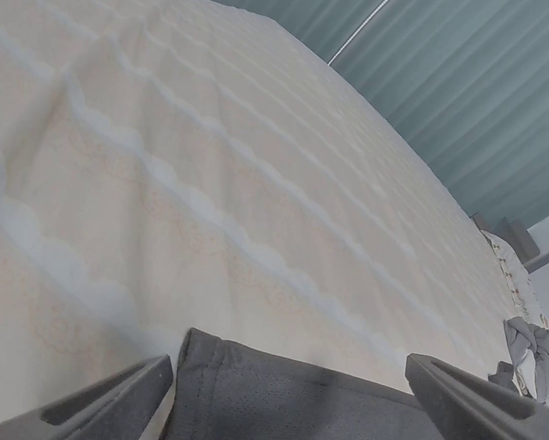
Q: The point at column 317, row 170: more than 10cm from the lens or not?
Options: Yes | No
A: Yes
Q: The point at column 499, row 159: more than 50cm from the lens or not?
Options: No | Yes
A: Yes
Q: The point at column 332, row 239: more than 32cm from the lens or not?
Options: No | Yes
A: No
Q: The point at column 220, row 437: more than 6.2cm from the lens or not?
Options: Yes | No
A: Yes
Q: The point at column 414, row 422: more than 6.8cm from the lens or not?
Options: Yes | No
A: Yes
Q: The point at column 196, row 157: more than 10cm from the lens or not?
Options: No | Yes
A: Yes
